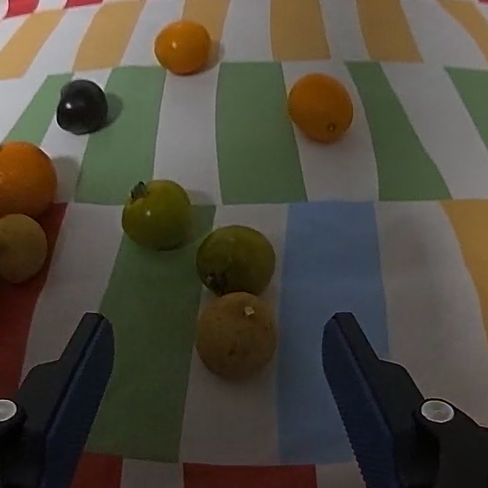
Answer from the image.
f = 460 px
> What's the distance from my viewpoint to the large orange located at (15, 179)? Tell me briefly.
Estimated at 7.0 in.
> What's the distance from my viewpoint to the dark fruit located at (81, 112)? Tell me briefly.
Estimated at 8.9 in.
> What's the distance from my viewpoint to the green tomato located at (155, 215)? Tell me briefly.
Estimated at 6.7 in.
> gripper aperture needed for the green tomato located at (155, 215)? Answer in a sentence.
It's about 1.1 in across.
